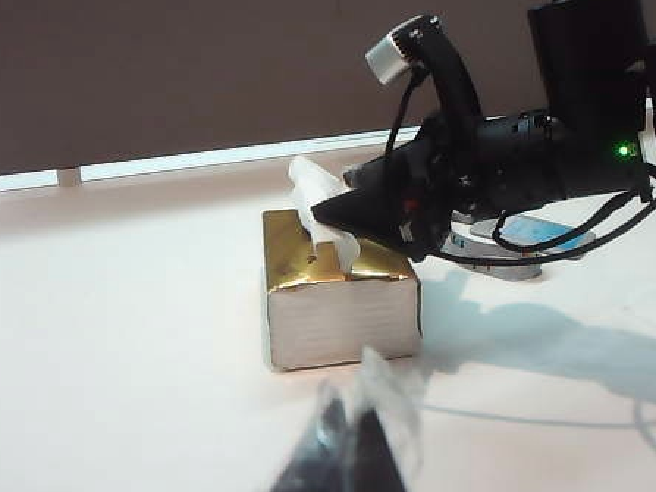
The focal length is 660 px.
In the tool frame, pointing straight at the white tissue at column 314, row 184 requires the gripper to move down.
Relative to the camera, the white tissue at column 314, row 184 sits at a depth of 460 mm.
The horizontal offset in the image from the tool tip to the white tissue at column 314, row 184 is 62 mm to the left.
